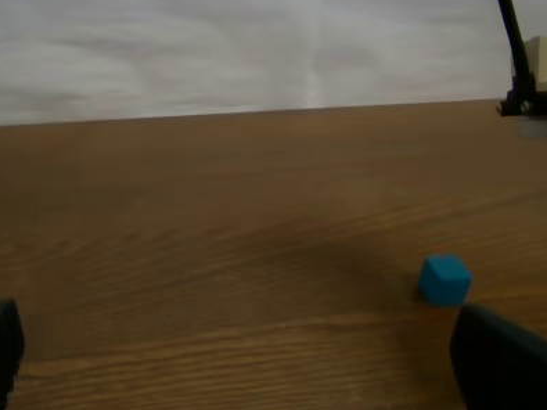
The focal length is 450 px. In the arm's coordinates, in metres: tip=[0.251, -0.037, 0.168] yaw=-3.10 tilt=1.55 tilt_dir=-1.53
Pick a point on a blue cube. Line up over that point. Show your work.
Blue cube: at (445, 279)
Spot straight below the gripper: below the image
Offset right in the image ≈ 0.153 m
Offset up in the image ≈ 0.199 m
Image right, in the arm's axes = (cos(yaw), sin(yaw)) = (cos(-3.10), sin(-3.10)) = (-0.999, -0.042)
Image up, in the arm's axes = (-sin(yaw), cos(yaw)) = (0.042, -0.999)
Move = offset right * image right + offset up * image up = 0.153 * (-0.999, -0.042) + 0.199 * (0.042, -0.999) = (-0.144, -0.205) m
Target = tip + move = (0.251, -0.037) + (-0.144, -0.205) = (0.107, -0.242) m
Distance to move = sqrt((-0.144)^2 + (-0.205)^2) = 0.251 m
Lined up to begin with (within 0.02 m)? 0.251 >= 0.02, so no
